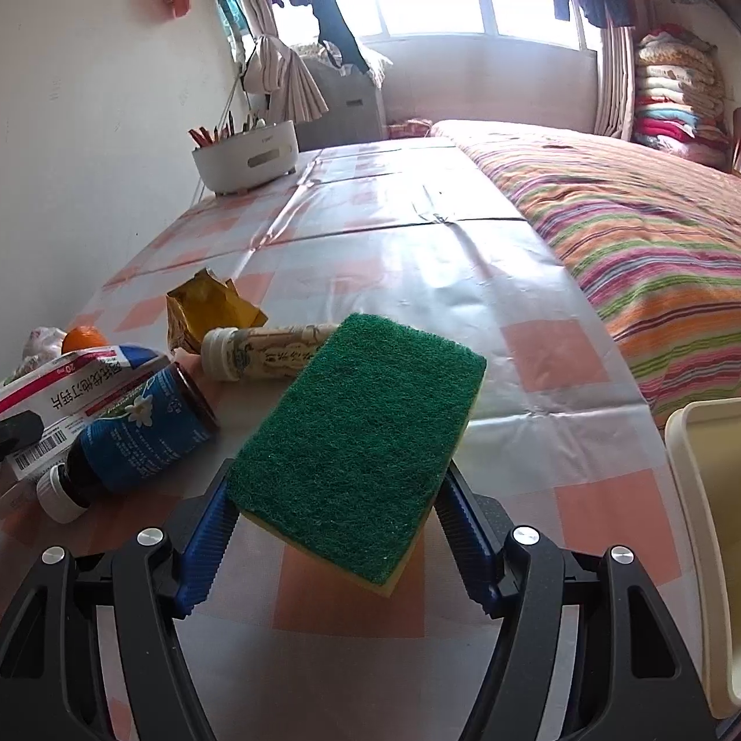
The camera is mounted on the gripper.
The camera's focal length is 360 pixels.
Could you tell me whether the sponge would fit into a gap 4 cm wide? no
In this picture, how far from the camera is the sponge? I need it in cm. 9.8
